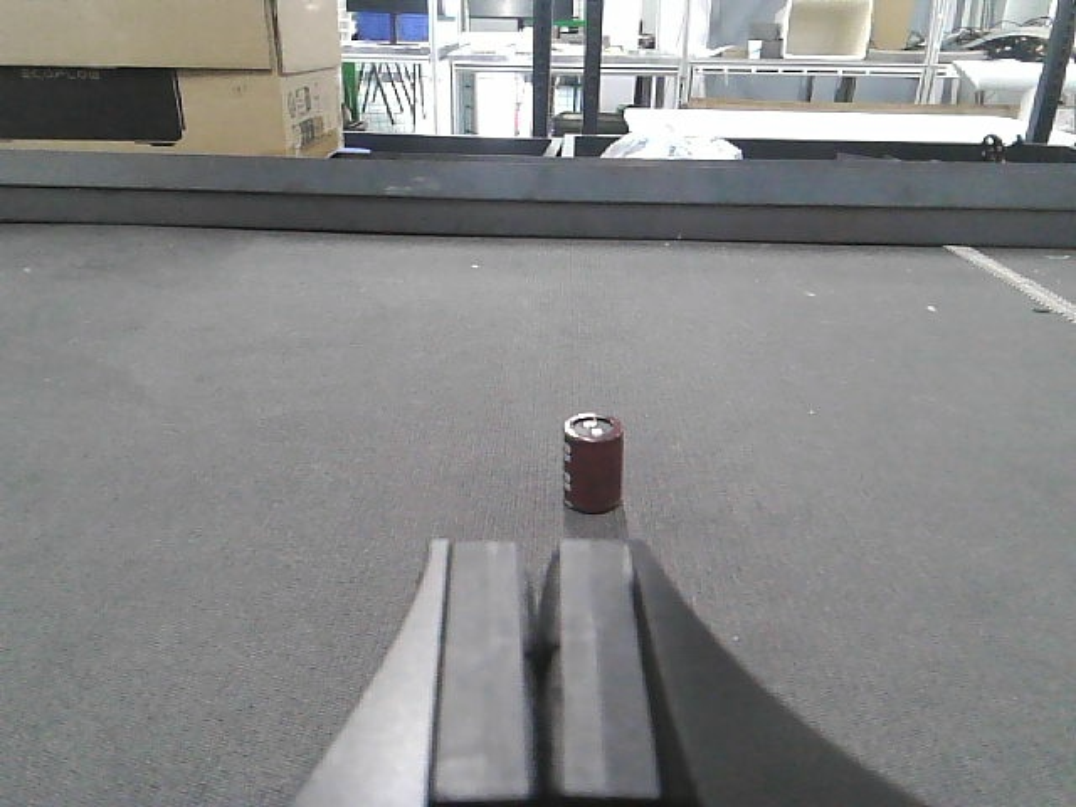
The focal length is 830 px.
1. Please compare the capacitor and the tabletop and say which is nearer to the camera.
the capacitor
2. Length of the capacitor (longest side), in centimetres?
4.9 cm
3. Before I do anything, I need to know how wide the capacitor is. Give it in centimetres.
2.8 cm
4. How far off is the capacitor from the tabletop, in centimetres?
20.9 cm
